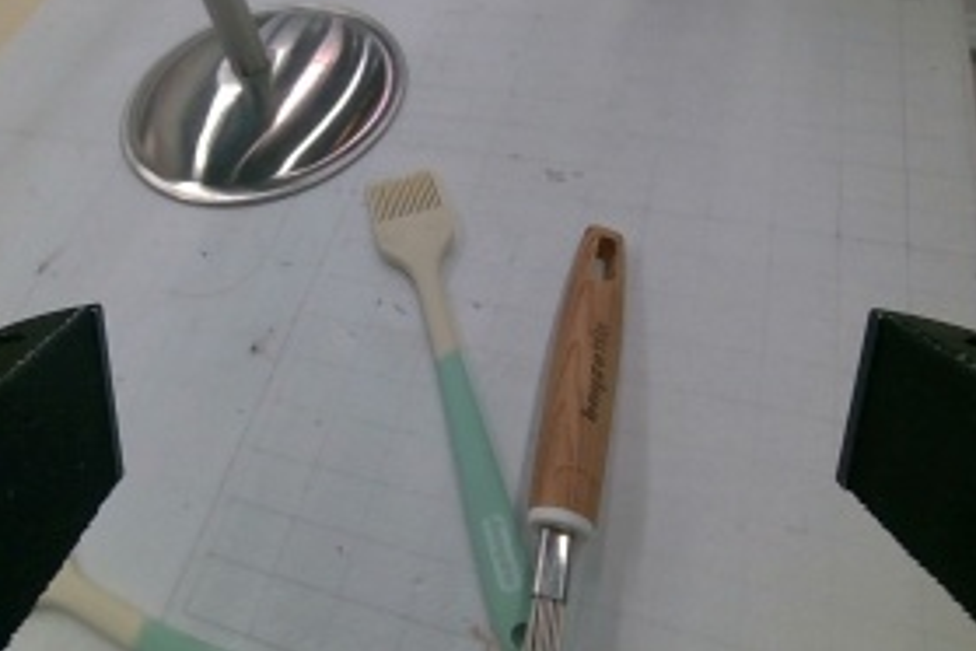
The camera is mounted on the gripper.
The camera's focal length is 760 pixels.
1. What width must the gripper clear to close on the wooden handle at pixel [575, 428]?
The span of the wooden handle at pixel [575, 428] from edge to edge is 2.3 centimetres.
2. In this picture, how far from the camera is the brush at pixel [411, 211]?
The range from the camera to the brush at pixel [411, 211] is 32.1 centimetres.
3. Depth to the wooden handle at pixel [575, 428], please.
The estimated depth of the wooden handle at pixel [575, 428] from the camera is 23.7 centimetres.
